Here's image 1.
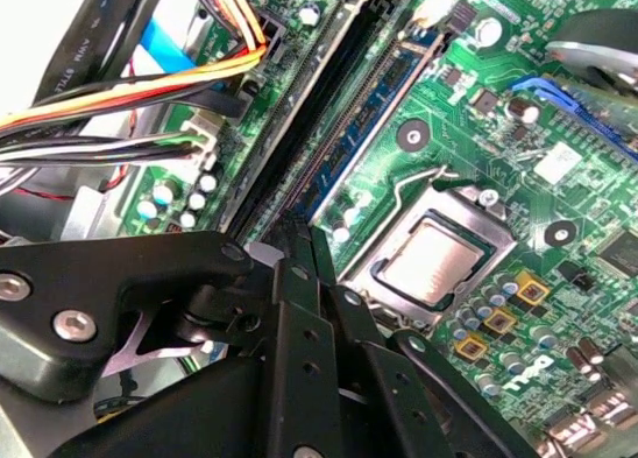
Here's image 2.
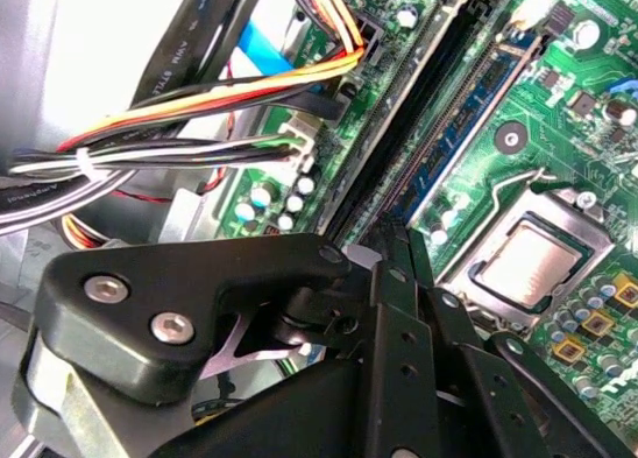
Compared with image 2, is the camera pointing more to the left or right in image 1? Right.
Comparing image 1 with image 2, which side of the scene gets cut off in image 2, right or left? Right.
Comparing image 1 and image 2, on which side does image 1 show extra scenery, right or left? Right.
